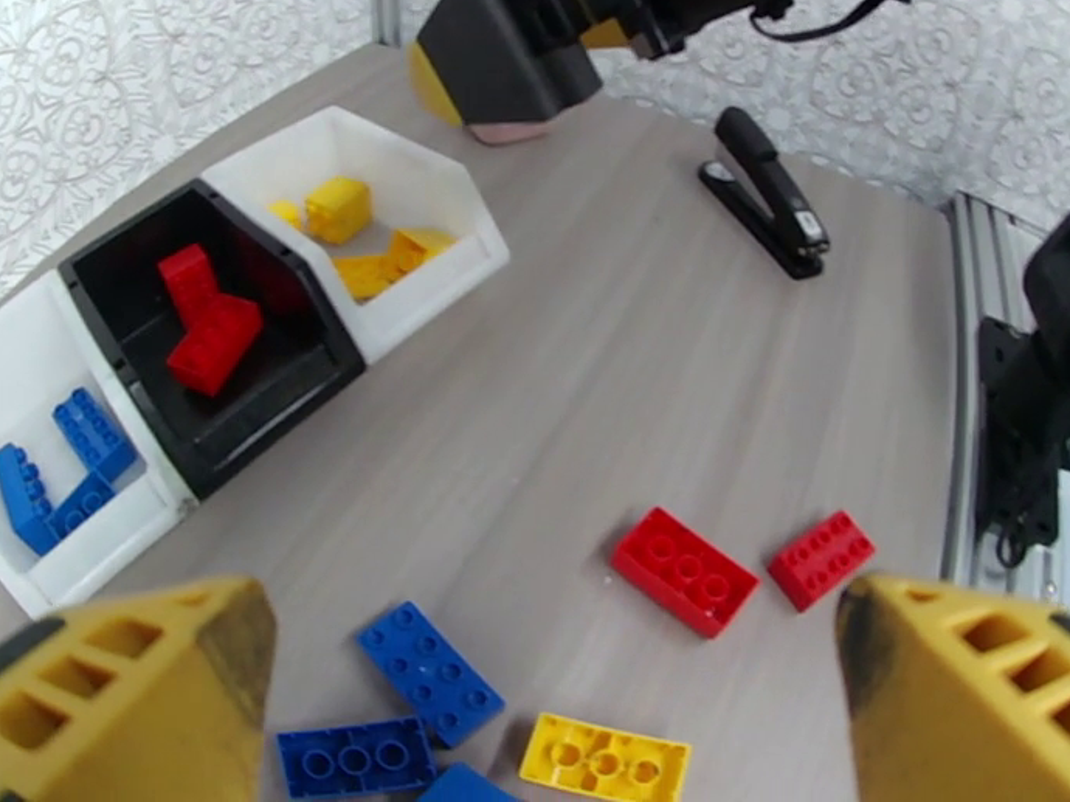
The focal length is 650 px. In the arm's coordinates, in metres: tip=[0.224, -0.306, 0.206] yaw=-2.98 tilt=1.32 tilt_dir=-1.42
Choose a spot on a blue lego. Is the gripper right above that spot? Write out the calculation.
Blue lego: at (402, 642)
Spot straight below the gripper: (530, 762)
Offset right in the picture ~ -0.055 m
Offset up in the picture ~ 0.054 m
Picture right, in the arm's axes = (cos(yaw), sin(yaw)) = (cos(-2.98), sin(-2.98)) = (-0.987, -0.161)
Picture up, in the arm's axes = (-sin(yaw), cos(yaw)) = (0.161, -0.987)
Move = offset right * picture right + offset up * picture up = -0.055 * (-0.987, -0.161) + 0.054 * (0.161, -0.987) = (0.063, -0.044) m
New position = tip + move = (0.224, -0.306) + (0.063, -0.044) = (0.287, -0.350) m
Distance to move = sqrt(0.063**2 + (-0.044)**2) = 0.077 m
Lined up (within 0.02 m)? 0.077 >= 0.02, so no
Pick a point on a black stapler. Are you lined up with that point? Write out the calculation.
Black stapler: at (785, 224)
Spot straight below the gripper: (530, 762)
Offset right in the picture ~ 0.184 m
Offset up in the picture ~ 0.341 m
Picture right, in the arm's axes = (cos(yaw), sin(yaw)) = (cos(-2.98), sin(-2.98)) = (-0.987, -0.161)
Picture up, in the arm's axes = (-sin(yaw), cos(yaw)) = (0.161, -0.987)
Move = offset right * picture right + offset up * picture up = 0.184 * (-0.987, -0.161) + 0.341 * (0.161, -0.987) = (-0.127, -0.366) m
New position = tip + move = (0.224, -0.306) + (-0.127, -0.366) = (0.097, -0.672) m
Distance to move = sqrt((-0.127)**2 + (-0.366)**2) = 0.387 m
Lined up (within 0.02 m)? 0.387 >= 0.02, so no
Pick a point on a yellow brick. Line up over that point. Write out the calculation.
Yellow brick: at (341, 203)
Spot straight below the gripper: (530, 762)
Offset right in the picture ~ -0.135 m
Offset up in the picture ~ 0.342 m
Picture right, in the arm's axes = (cos(yaw), sin(yaw)) = (cos(-2.98), sin(-2.98)) = (-0.987, -0.161)
Picture up, in the arm's axes = (-sin(yaw), cos(yaw)) = (0.161, -0.987)
Move = offset right * picture right + offset up * picture up = -0.135 * (-0.987, -0.161) + 0.342 * (0.161, -0.987) = (0.188, -0.316) m
New position = tip + move = (0.224, -0.306) + (0.188, -0.316) = (0.412, -0.622) m
Distance to move = sqrt(0.188**2 + (-0.316)**2) = 0.368 m
Lined up before moving (within 0.02 m)? 0.368 >= 0.02, so no
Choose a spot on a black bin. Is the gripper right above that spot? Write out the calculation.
Black bin: at (121, 276)
Spot straight below the gripper: (530, 762)
Offset right in the picture ~ -0.270 m
Offset up in the picture ~ 0.245 m
Picture right, in the arm's axes = (cos(yaw), sin(yaw)) = (cos(-2.98), sin(-2.98)) = (-0.987, -0.161)
Picture up, in the arm's axes = (-sin(yaw), cos(yaw)) = (0.161, -0.987)
Move = offset right * picture right + offset up * picture up = -0.270 * (-0.987, -0.161) + 0.245 * (0.161, -0.987) = (0.306, -0.198) m
New position = tip + move = (0.224, -0.306) + (0.306, -0.198) = (0.530, -0.504) m
Distance to move = sqrt(0.306**2 + (-0.198)**2) = 0.364 m
Lined up (within 0.02 m)? 0.364 >= 0.02, so no
